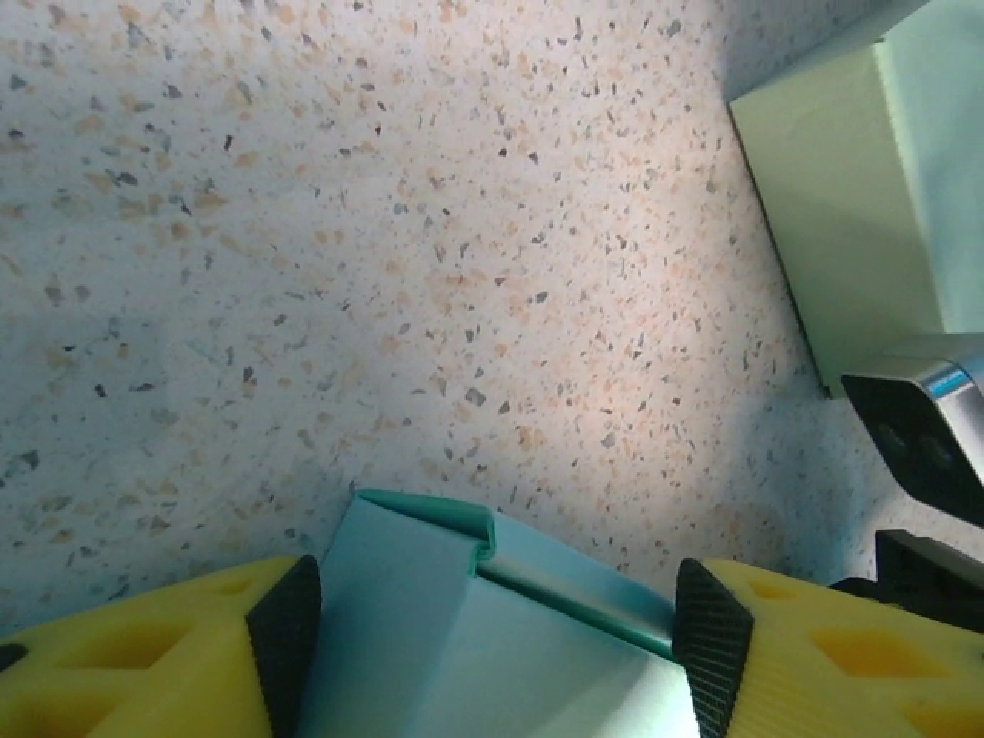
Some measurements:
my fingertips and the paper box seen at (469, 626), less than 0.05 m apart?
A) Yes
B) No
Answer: A) Yes
